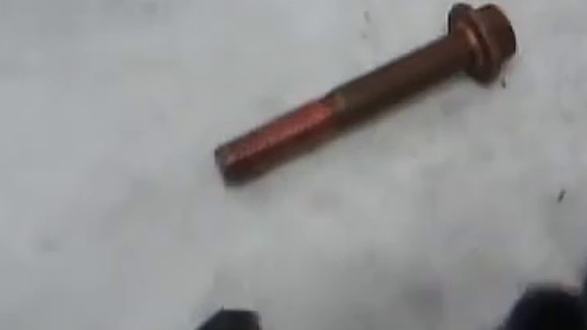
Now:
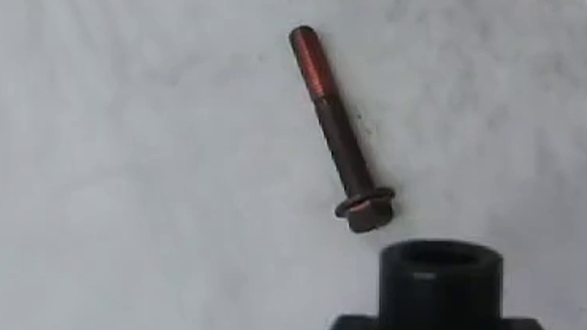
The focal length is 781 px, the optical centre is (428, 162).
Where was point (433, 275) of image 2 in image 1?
moved
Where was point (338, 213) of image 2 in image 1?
out of view
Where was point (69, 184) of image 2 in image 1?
out of view
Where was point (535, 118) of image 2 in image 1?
out of view
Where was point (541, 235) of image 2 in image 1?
out of view
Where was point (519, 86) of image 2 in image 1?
out of view
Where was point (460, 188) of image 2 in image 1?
out of view
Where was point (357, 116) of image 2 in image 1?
out of view
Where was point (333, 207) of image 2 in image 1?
out of view
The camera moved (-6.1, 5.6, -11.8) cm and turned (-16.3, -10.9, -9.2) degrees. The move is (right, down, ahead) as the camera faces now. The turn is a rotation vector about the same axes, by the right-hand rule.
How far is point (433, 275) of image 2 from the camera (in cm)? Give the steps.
Match in image 1: it moved, so can't triangulate
Depth ≈ 10.3 cm
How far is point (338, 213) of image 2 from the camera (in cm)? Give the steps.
Match in image 1: out of view, so can't triangulate
Depth ≈ 25.7 cm
